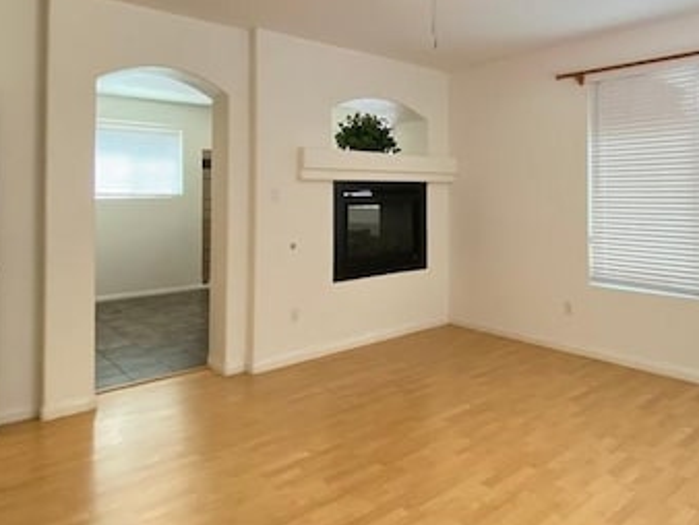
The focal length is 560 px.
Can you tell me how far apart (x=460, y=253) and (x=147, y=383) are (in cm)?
299

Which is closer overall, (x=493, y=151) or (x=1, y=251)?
(x=1, y=251)

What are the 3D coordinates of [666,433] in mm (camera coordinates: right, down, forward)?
(1864, 990, 3139)

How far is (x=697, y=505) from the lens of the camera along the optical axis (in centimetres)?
244

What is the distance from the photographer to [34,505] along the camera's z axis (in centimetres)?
301

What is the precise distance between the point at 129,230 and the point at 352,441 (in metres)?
5.45

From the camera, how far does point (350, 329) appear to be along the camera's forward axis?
5.26m

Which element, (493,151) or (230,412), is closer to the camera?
(230,412)

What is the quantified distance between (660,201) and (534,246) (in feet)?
4.20

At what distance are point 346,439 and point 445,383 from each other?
1.06 m

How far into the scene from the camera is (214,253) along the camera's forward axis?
4.81 m

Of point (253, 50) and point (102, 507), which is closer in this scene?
point (102, 507)

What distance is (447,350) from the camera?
16.4 ft

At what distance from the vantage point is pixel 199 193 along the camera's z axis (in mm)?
8265

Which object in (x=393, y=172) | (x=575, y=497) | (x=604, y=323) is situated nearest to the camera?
(x=575, y=497)

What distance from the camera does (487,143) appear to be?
17.5 ft

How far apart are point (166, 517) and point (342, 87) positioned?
3484 millimetres

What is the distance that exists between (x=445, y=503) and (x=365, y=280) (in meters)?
2.81

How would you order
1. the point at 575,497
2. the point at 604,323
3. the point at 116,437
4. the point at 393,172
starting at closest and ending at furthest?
the point at 575,497 < the point at 116,437 < the point at 604,323 < the point at 393,172

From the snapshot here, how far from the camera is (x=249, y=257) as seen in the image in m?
4.70

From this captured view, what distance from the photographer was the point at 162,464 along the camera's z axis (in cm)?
330

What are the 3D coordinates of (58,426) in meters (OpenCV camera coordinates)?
(-1.67, 0.93, 3.92)

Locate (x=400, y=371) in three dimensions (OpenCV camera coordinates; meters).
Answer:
(0.44, 0.82, 4.54)
